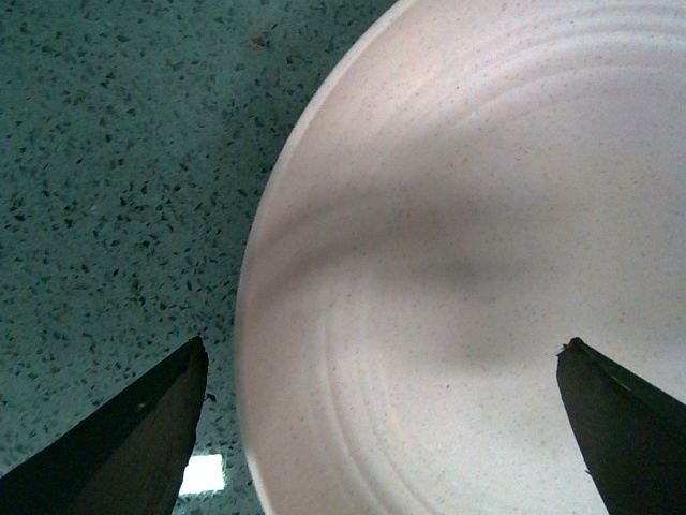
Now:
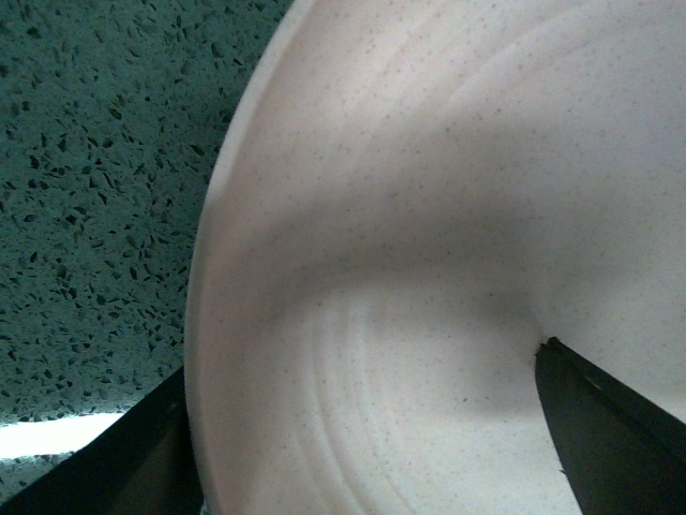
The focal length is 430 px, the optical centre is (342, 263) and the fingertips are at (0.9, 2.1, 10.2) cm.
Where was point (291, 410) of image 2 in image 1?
[307, 386]
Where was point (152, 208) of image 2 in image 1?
[206, 236]
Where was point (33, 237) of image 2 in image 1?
[117, 257]
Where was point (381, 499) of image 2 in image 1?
[380, 473]
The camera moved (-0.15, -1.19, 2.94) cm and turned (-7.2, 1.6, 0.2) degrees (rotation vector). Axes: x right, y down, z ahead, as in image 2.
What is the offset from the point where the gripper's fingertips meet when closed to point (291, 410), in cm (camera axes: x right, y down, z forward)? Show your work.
Same point in image 1: (307, 386)
Lens distortion: small
With the camera's turn undone = (307, 386) rotated by (7.2, -1.6, -0.2) degrees = (296, 330)
Disparity in y = 330 - 410 = -80 px
Pixels from centre = 330 - 263 = 67 px
Depth = (focal length * move down - pixels from centre * move ahead) / disparity = (430 * (-1.19) - 67 * 2.94) / (-80) = (-511.7 - 196.98) / (-80) = -708.68 / (-80) = 8.9 cm
Right of the camera = (x - centre x) * depth / focal length = (291 - 342) * 8.9 / 430 = -1.1 cm
Down from the camera = (y - centre y) * depth / focal length = (410 - 263) * 8.9 / 430 = 3.0 cm
Offset = (right, down, depth) - fingertips = (-1.1, 3.0, 8.9) - (0.9, 2.1, 10.2) = (-2.0, 0.9, -1.3) cm
Between the fingers? yes
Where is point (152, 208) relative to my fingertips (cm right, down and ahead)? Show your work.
Same point in image 1: (206, 236)
Lens distortion: small
With the camera's turn undone = (206, 236) rotated by (7.2, -1.6, -0.2) degrees = (190, 181)
Disparity in x = 190 - 152 = 38 px
Pixels from centre = 190 - 342 = -152 px
Depth = (focal length * move right - pixels from centre * move ahead) / disparity = (430 * (-0.15) - (-152) * 2.94) / 38 = (-64.5 - (-446.88)) / 38 = 382.38 / 38 = 10.1 cm
Right of the camera = (x - centre x) * depth / focal length = (152 - 342) * 10.1 / 430 = -4.5 cm
Down from the camera = (y - centre y) * depth / focal length = (208 - 263) * 10.1 / 430 = -1.3 cm
Offset = (right, down, depth) - fingertips = (-4.5, -1.3, 10.1) - (0.9, 2.1, 10.2) = (-5.4, -3.4, -0.1) cm
Between the fingers? no
